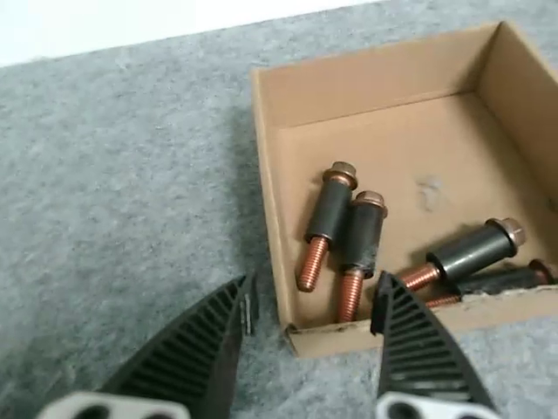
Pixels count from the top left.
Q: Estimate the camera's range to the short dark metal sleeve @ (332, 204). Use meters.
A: 0.208
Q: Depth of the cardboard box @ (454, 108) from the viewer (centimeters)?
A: 26.0
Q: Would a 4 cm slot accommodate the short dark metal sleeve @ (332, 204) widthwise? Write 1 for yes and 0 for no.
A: 1
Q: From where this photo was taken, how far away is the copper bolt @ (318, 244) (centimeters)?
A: 19.9
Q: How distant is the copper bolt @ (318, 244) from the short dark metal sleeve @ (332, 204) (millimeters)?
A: 24
